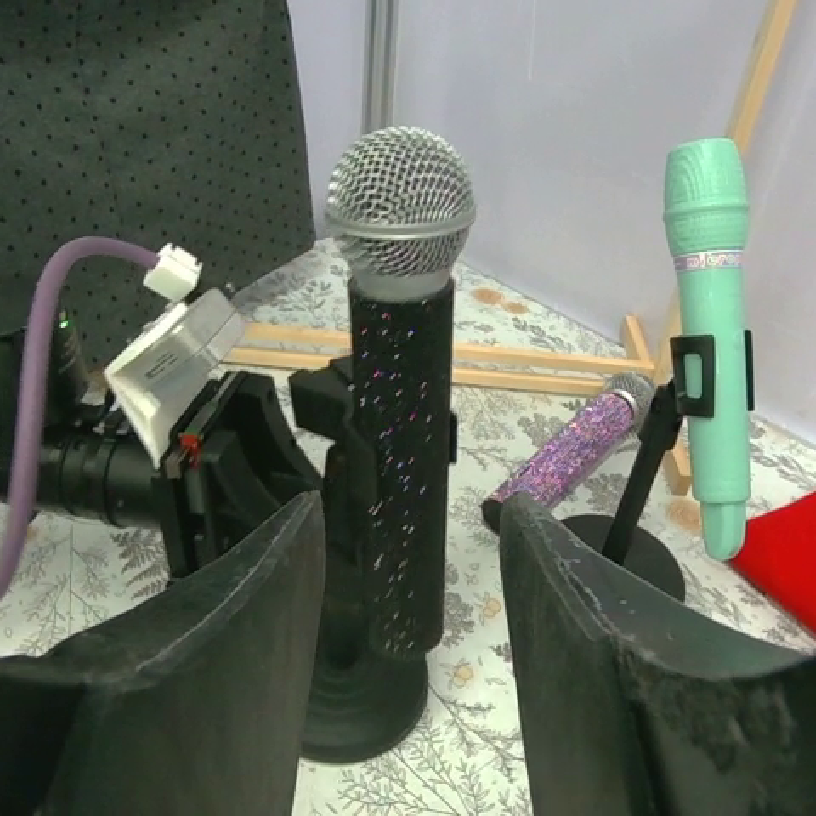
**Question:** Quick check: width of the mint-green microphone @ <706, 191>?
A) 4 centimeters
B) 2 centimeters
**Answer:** A) 4 centimeters

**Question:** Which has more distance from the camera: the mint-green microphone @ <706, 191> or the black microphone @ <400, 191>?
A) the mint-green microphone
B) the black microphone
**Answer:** A) the mint-green microphone

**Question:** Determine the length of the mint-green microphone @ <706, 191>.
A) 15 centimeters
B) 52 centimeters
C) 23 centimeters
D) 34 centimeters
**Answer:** C) 23 centimeters

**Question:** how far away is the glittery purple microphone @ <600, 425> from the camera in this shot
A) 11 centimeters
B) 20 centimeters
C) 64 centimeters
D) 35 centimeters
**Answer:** C) 64 centimeters

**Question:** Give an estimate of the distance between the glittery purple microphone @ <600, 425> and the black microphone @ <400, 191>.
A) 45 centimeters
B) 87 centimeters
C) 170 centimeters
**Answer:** A) 45 centimeters

